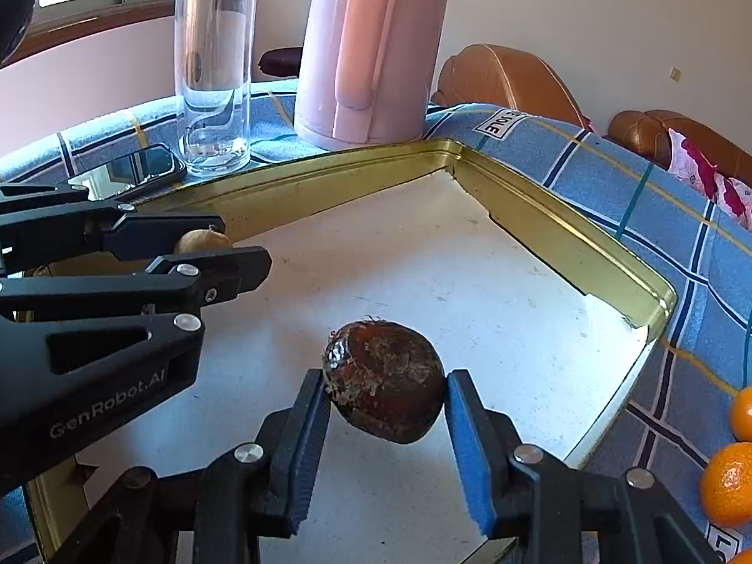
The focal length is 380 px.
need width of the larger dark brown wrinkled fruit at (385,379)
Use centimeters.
3.9 centimeters or so.
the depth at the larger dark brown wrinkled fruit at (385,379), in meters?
Maybe 0.106 meters.
